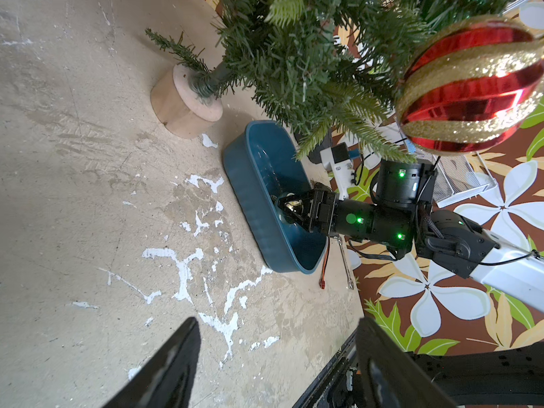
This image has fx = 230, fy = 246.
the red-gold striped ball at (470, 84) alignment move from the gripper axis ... 10.2 cm right and 8.5 cm up
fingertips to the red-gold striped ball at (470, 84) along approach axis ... 7.3 cm
